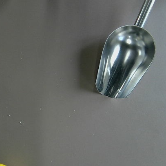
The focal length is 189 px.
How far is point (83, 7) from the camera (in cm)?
40.8
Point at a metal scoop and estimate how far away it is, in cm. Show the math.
Pixel: (125, 62)
Endpoints: (112, 31), (155, 45)
Apparent size = √((155 - 112)² + (45 - 31)²) = 45 px
Physical size ≈ 8.4 cm
Distance from the camera = focal length · physical size / apparent size = 189 · 8.4 / 45 = 35.3 cm
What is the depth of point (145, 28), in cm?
40.6
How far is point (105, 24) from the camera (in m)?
0.405
